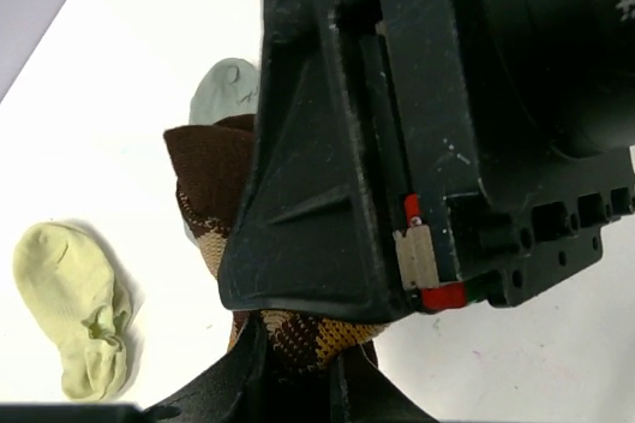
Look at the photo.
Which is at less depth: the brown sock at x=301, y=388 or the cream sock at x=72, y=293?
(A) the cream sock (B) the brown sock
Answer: B
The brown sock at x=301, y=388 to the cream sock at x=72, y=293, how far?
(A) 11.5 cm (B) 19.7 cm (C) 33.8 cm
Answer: C
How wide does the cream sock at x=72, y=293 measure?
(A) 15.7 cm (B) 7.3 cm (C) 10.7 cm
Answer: B
